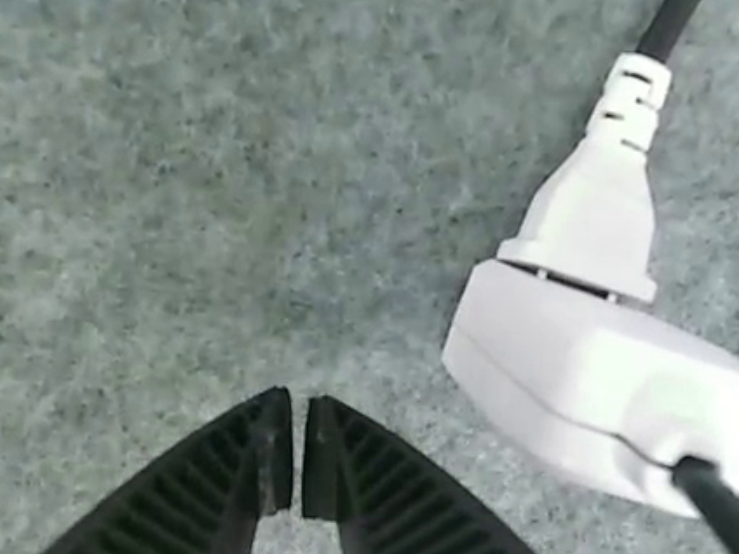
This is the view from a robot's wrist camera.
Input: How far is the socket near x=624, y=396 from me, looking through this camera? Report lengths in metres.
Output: The z-distance from the camera to the socket near x=624, y=396 is 0.092 metres.
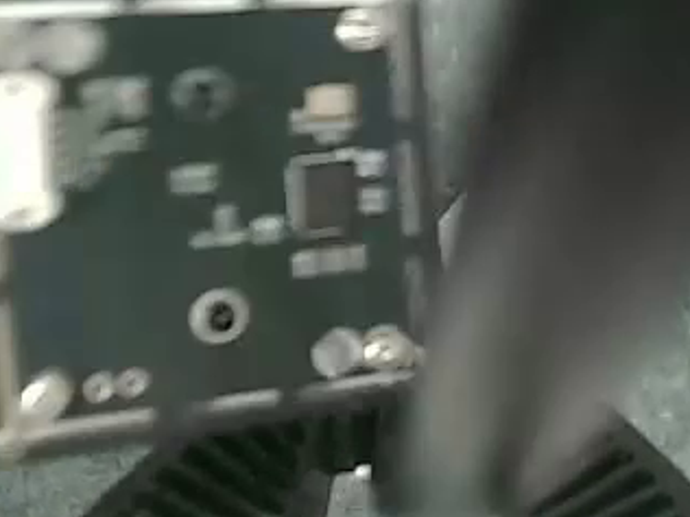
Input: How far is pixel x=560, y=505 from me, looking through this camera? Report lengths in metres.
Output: The z-distance from the camera to pixel x=560, y=505 is 0.097 metres.
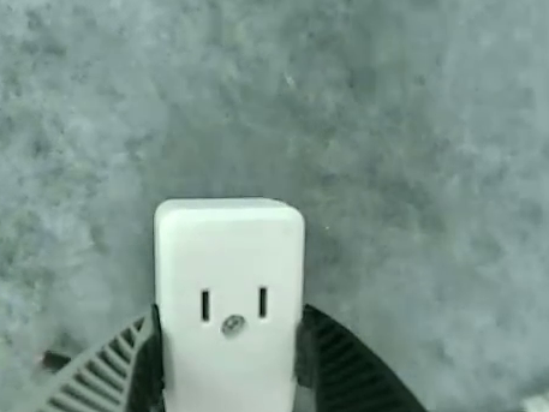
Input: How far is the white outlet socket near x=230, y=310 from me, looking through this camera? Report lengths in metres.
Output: The z-distance from the camera to the white outlet socket near x=230, y=310 is 0.109 metres.
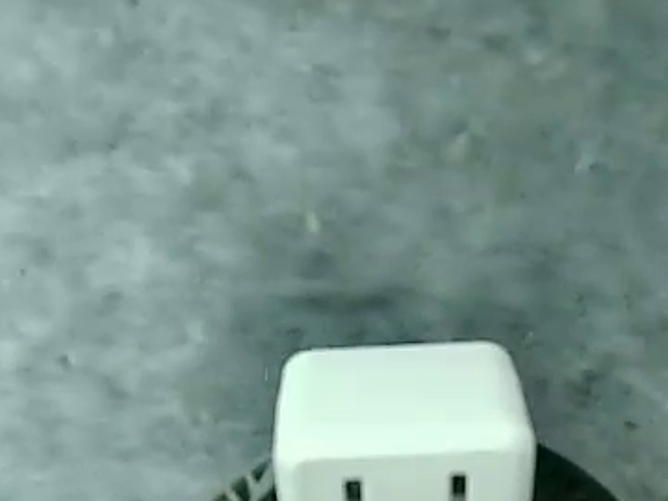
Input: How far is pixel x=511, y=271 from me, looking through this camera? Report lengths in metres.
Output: The z-distance from the camera to pixel x=511, y=271 is 0.115 metres.
